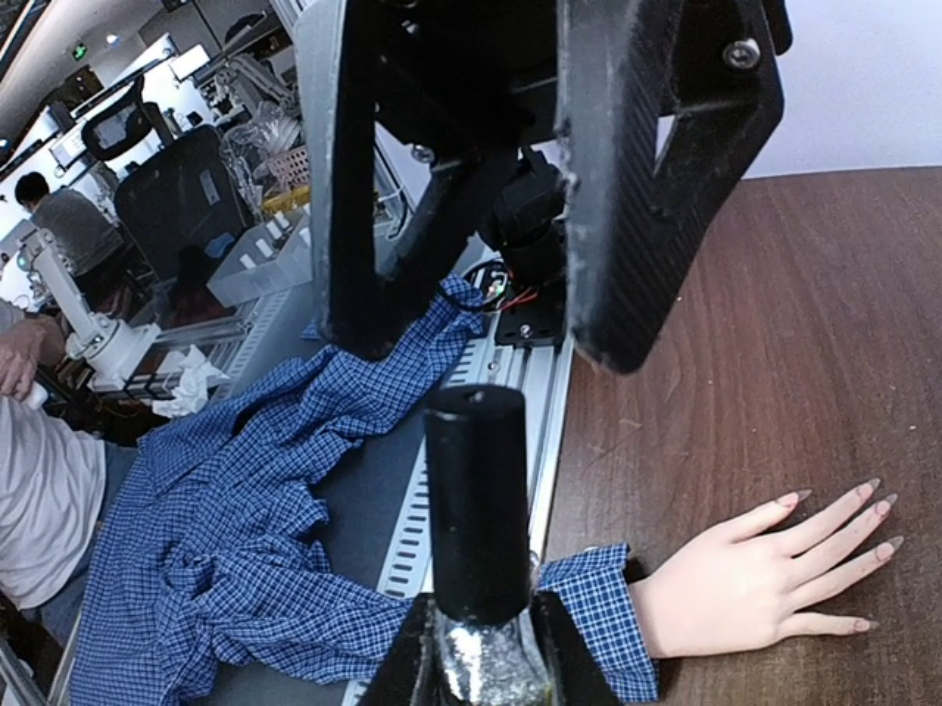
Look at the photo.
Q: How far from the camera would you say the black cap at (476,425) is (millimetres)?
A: about 63 millimetres
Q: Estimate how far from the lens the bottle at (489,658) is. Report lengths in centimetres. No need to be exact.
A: about 7 centimetres
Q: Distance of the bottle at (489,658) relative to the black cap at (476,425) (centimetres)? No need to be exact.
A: about 4 centimetres
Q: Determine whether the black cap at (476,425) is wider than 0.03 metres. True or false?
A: false
